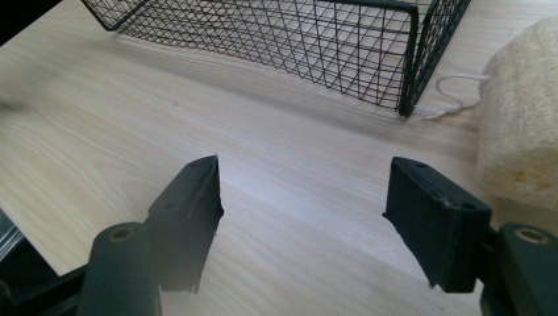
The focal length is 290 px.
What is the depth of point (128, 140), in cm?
24.6
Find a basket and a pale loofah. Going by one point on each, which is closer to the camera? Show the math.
Basket: pixel (363, 59), depth ≈ 22.4 cm
Pale loofah: pixel (517, 141), depth ≈ 11.2 cm
Compare the depths: 11.2 < 22.4
Answer: pale loofah
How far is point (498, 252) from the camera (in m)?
0.063
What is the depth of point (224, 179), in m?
0.198
